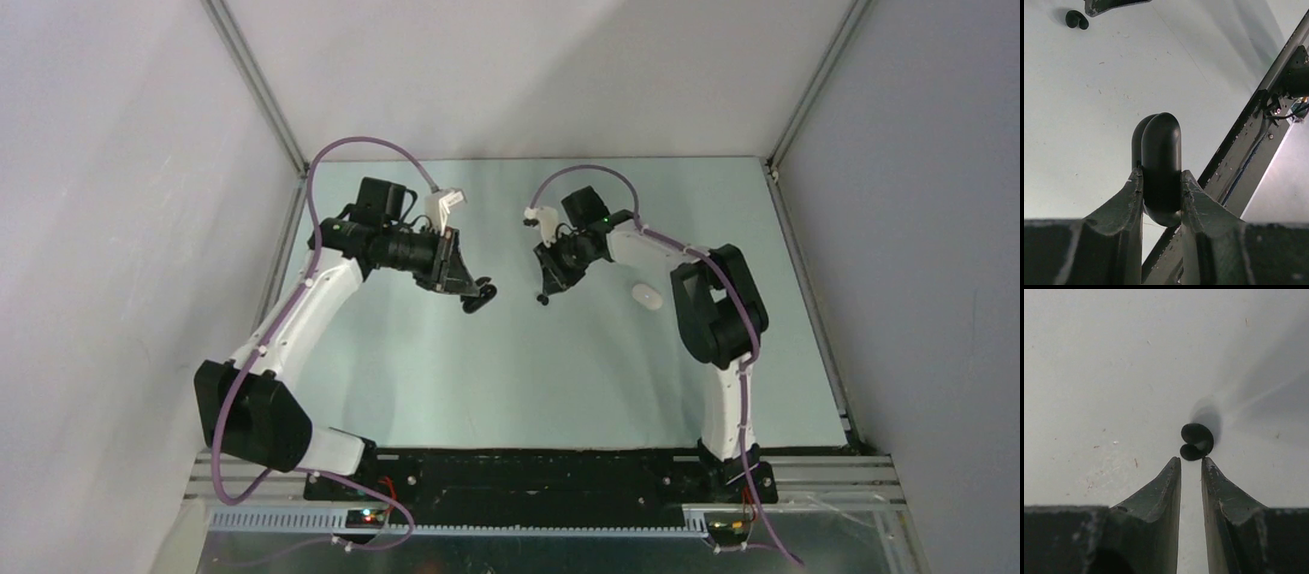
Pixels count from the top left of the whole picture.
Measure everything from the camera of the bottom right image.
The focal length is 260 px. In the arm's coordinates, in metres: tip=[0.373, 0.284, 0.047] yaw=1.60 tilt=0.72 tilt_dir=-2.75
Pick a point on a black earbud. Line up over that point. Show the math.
Black earbud: at (1197, 441)
Going straight down, the gripper lands at: (1201, 450)
Gap right in the image ≈ -0.003 m
Gap up in the image ≈ 0.006 m
Image right, in the arm's axes = (cos(yaw), sin(yaw)) = (cos(1.60), sin(1.60)) = (-0.029, 1.000)
Image up, in the arm's axes = (-sin(yaw), cos(yaw)) = (-1.000, -0.029)
Move = gap right * image right + gap up * image up = -0.003 * (-0.029, 1.000) + 0.006 * (-1.000, -0.029) = (-0.006, -0.003) m
Target = tip + move = (0.373, 0.284) + (-0.006, -0.003) = (0.367, 0.281) m
Length of the move = sqrt((-0.006)^2 + (-0.003)^2) = 0.007 m
Lined up before the move (within 0.02 m)? 0.007 < 0.02, so yes
